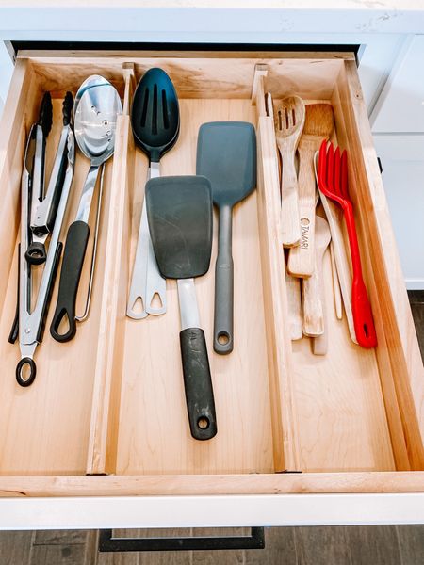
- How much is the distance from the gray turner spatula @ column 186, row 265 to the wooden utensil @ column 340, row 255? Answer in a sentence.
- The estimated distance from the wooden utensil @ column 340, row 255 to the gray turner spatula @ column 186, row 265 is 7.4 inches.
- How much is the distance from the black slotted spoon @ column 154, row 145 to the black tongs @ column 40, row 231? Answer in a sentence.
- The estimated distance from the black tongs @ column 40, row 231 to the black slotted spoon @ column 154, row 145 is 7.3 inches.
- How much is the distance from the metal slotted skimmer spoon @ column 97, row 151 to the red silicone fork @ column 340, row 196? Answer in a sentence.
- The estimated distance from the red silicone fork @ column 340, row 196 to the metal slotted skimmer spoon @ column 97, row 151 is 12.3 inches.
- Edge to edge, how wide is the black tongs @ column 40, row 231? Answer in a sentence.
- The black tongs @ column 40, row 231 has a width of 1.7 inches.
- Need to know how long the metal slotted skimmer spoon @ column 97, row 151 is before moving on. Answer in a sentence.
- The span of the metal slotted skimmer spoon @ column 97, row 151 along its longest direction is 13.3 inches.
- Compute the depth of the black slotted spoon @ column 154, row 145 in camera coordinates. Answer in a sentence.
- The camera is separated from the black slotted spoon @ column 154, row 145 by 36.5 inches.
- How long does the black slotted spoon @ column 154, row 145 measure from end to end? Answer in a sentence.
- Along its longest axis, the black slotted spoon @ column 154, row 145 measures 12.7 inches.
